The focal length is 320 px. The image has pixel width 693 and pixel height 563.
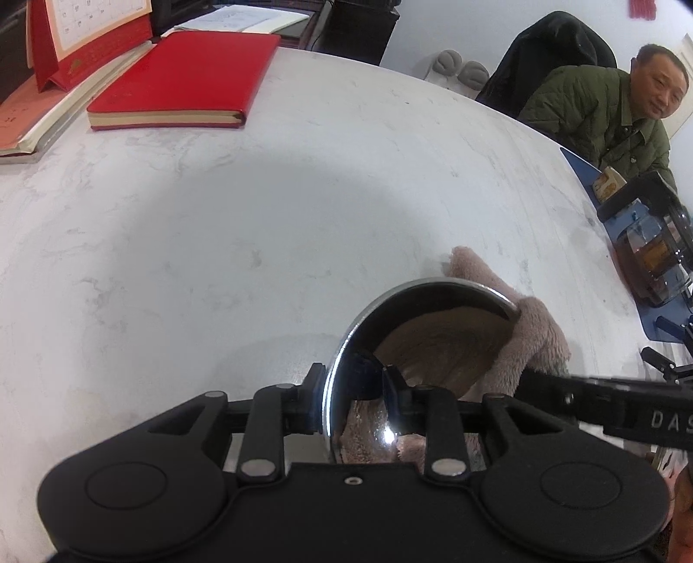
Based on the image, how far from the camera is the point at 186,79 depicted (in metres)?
0.248

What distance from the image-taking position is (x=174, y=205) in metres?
0.204

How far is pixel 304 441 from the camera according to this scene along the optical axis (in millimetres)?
161

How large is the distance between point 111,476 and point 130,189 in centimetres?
23.5

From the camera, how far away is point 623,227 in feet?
1.338

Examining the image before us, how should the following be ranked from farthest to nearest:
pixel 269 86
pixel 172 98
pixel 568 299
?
1. pixel 269 86
2. pixel 568 299
3. pixel 172 98

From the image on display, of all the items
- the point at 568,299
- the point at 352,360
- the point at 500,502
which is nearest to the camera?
the point at 500,502

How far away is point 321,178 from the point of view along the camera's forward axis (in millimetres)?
253

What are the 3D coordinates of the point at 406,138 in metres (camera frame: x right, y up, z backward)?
(0.058, 0.173, -0.316)

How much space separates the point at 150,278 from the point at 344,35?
1658 mm

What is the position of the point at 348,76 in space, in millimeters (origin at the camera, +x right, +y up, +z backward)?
(-7, 300, -362)

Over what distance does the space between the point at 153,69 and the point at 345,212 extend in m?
0.299

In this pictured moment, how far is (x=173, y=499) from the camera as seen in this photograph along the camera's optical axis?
0.043m

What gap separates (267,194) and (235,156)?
5.5 cm

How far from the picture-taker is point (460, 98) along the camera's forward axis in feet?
1.411

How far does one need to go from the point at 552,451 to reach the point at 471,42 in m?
2.107

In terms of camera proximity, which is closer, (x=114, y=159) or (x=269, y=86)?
(x=114, y=159)

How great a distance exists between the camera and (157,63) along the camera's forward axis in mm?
253

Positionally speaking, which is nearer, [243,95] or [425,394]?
[425,394]

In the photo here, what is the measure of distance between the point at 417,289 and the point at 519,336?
5.8 centimetres

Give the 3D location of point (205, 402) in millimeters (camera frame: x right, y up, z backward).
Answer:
(-46, -32, -89)

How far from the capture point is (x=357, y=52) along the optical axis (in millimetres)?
1282

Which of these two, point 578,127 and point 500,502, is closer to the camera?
point 500,502
